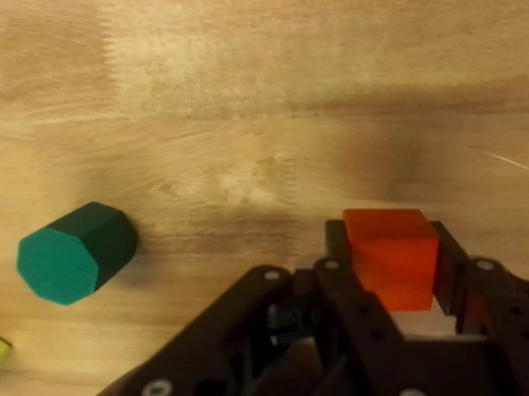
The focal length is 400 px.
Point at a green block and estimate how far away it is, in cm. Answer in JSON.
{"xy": [78, 251], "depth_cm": 17.9}
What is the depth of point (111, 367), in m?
0.249
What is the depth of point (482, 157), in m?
0.188
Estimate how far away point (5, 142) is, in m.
0.205
